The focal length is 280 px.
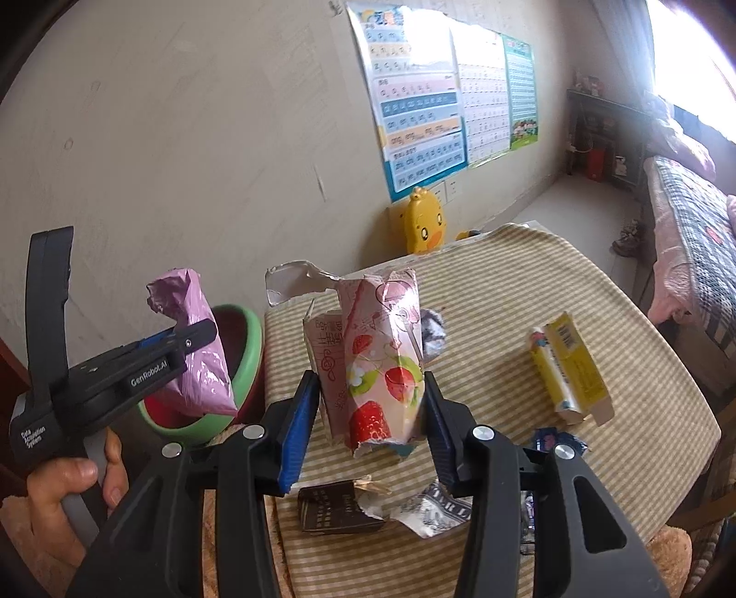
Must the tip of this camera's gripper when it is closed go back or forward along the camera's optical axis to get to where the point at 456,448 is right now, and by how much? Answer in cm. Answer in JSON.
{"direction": "back", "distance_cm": 5.6}

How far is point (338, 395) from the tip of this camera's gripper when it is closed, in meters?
0.020

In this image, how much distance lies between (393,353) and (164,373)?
11.8 cm

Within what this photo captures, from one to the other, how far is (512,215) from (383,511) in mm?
1469

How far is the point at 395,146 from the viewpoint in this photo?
2.193 feet

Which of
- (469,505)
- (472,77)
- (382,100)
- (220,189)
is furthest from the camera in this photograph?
(472,77)

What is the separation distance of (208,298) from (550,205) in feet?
5.815

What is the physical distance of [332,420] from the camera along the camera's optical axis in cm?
10.9

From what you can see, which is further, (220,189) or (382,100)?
(382,100)

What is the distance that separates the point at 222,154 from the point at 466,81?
821 millimetres

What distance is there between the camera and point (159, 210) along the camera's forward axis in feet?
1.292

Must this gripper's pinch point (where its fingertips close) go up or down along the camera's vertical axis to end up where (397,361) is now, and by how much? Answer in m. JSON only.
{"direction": "up", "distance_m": 0.018}

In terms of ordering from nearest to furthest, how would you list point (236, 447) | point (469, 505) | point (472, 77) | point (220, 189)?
point (236, 447) → point (469, 505) → point (220, 189) → point (472, 77)

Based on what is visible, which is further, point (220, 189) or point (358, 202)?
point (358, 202)

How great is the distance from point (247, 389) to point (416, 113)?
785 mm

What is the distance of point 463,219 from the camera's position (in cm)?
102.4

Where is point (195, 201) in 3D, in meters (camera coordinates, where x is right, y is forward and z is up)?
(-0.329, 0.434, 0.207)

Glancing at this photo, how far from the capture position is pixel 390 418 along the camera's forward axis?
9.3 cm

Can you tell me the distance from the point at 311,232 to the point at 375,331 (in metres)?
0.587

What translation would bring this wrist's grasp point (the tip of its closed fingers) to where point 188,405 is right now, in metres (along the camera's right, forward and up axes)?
(-0.134, 0.040, -0.033)

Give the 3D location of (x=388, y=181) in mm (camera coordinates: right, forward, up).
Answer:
(54, 713, 352)

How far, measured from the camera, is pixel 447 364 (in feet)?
1.028

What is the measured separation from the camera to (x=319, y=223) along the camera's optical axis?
0.645m

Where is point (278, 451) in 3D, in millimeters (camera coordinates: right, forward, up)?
(-26, 73, -41)

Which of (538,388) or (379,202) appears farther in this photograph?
(379,202)

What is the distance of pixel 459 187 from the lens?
3.021ft

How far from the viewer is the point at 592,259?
0.998 meters
